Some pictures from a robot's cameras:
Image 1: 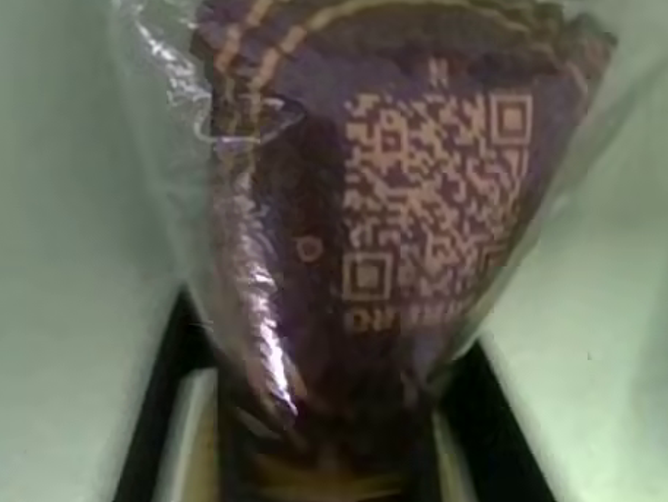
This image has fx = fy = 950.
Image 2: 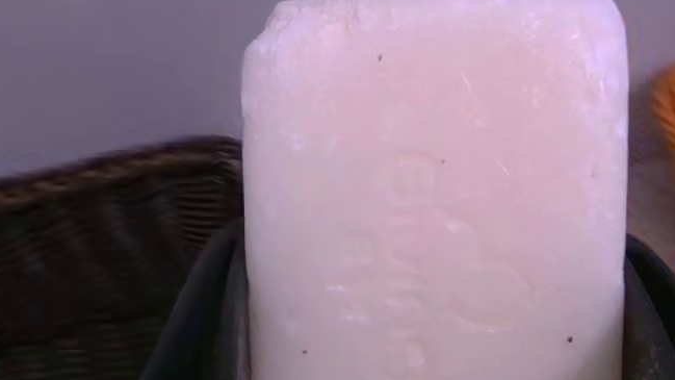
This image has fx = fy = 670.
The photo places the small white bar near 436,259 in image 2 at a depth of 108 mm.
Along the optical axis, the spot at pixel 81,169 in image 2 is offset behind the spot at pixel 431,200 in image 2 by 199 mm.
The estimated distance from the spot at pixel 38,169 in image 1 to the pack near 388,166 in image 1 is 39 mm.
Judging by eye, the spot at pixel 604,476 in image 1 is 138 mm from the camera.
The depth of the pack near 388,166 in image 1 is 79 mm.
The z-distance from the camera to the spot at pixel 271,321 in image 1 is 83 mm.
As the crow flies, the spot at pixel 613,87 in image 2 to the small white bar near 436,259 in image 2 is 40 mm.
